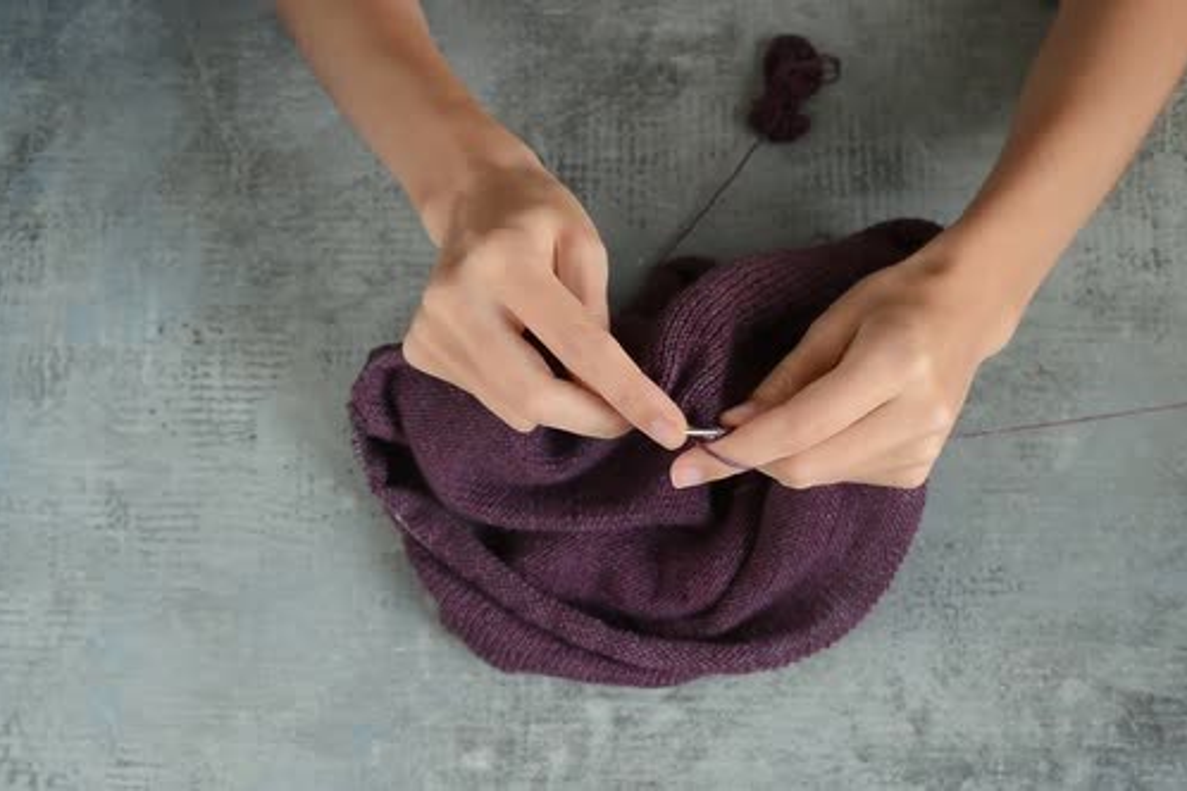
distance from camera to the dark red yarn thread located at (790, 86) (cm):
85.7
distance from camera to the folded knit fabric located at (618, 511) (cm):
77.0
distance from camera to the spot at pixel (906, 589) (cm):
83.4
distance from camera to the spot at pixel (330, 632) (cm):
83.2
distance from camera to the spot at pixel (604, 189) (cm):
86.9
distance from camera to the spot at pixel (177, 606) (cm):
83.5
